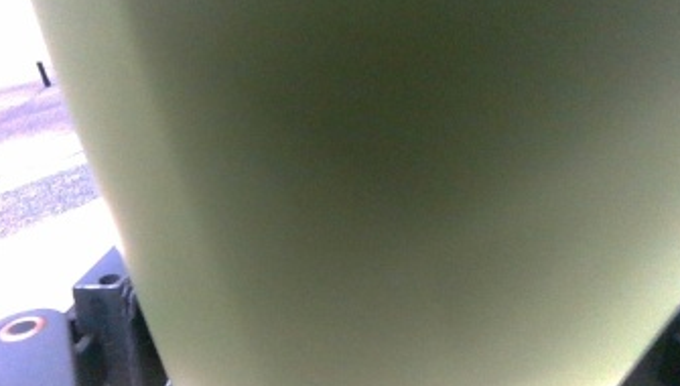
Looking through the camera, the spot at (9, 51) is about 136 centimeters away.
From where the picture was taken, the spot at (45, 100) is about 173 centimeters away.
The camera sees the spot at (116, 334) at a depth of 7 centimeters.
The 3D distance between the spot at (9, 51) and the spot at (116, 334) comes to 172 centimeters.
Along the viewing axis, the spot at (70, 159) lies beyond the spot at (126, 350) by 137 centimeters.
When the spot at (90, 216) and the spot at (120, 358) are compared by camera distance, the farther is the spot at (90, 216).
